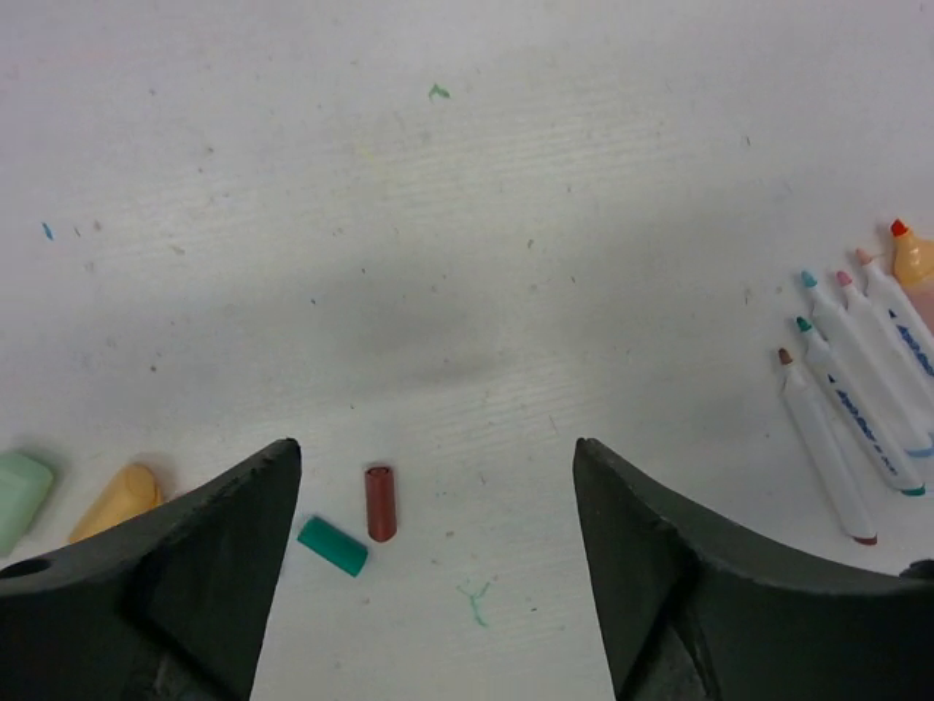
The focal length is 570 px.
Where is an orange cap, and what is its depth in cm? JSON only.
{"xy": [117, 500], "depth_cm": 22.2}
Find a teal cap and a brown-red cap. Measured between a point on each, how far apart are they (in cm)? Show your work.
Teal cap: pixel (333, 546), depth ≈ 24.7 cm
Brown-red cap: pixel (380, 503), depth ≈ 24.5 cm
Difference across the image ≈ 2.9 cm
Depth difference = 24.7 - 24.5 = 0.2 cm
Distance = √(difference across the image² + depth difference²) = √(2.9² + 0.2²) = 2.9 cm
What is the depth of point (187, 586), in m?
0.086
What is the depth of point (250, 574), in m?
0.111
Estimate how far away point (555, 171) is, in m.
0.232
